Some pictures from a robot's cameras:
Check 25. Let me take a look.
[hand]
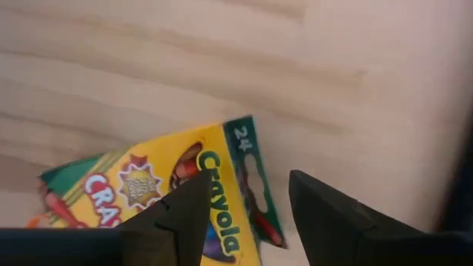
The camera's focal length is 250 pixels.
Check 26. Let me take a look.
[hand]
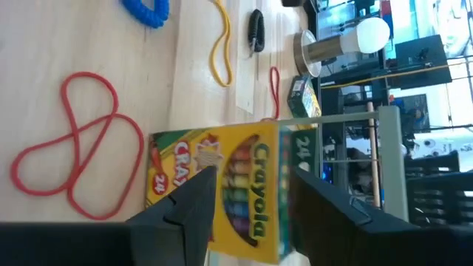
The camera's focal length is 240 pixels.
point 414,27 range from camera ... 2.86 metres
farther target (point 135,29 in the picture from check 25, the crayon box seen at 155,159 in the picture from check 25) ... Point 135,29 in the picture from check 25
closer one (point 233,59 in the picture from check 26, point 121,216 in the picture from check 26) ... Point 121,216 in the picture from check 26
